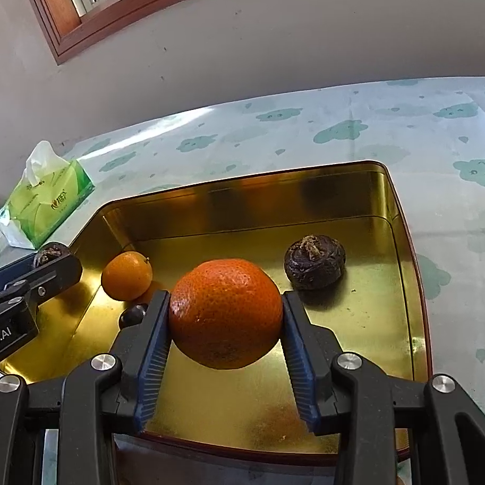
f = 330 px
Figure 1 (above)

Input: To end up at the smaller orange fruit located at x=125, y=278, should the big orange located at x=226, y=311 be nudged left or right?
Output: left
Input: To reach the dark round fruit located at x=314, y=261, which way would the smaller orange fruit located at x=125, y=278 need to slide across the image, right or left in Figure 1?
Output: right
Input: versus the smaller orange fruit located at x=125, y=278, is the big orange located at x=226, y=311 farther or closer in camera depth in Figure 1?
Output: closer
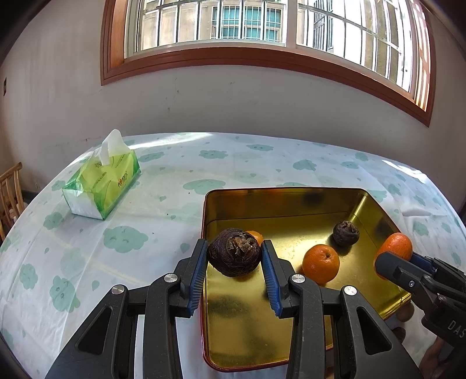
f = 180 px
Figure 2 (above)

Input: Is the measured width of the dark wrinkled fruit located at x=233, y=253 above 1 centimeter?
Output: yes
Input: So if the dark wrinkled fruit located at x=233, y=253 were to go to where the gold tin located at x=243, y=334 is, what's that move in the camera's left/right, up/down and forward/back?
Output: right by 0.8 centimeters, down by 8.4 centimeters, forward by 1.5 centimeters
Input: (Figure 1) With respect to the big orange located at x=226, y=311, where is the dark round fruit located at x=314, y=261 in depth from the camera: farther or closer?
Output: farther
